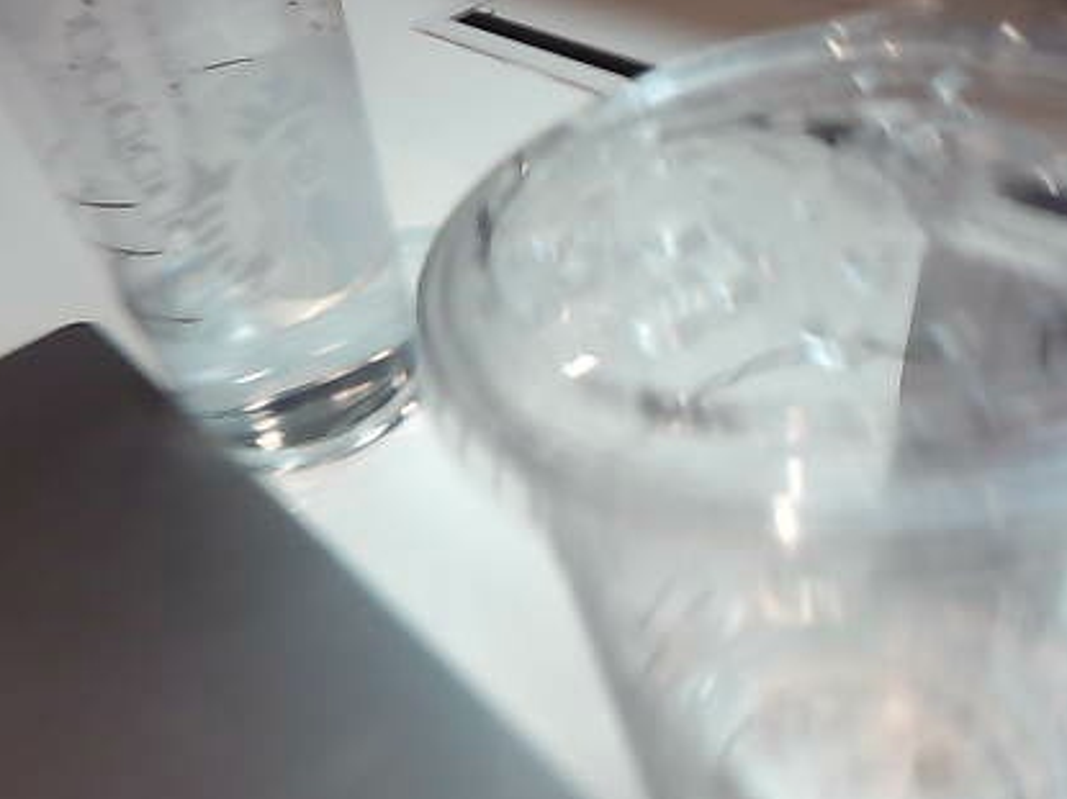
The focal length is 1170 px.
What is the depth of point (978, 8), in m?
0.439
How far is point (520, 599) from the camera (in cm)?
25.8
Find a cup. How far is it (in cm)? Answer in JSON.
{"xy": [152, 19], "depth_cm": 23.1}
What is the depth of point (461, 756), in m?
0.204
